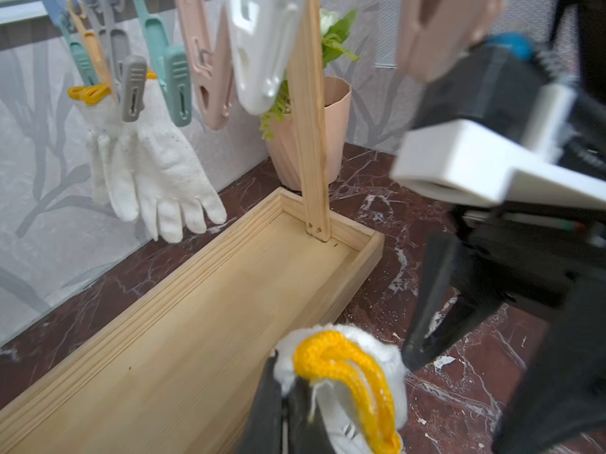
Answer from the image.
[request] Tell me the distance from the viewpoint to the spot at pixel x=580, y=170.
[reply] 10.9 cm
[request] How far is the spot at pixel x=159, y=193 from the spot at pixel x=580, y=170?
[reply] 33.1 cm
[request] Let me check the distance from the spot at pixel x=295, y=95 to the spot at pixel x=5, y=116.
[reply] 42.7 cm
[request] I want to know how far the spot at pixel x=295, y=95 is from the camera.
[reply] 33.3 cm
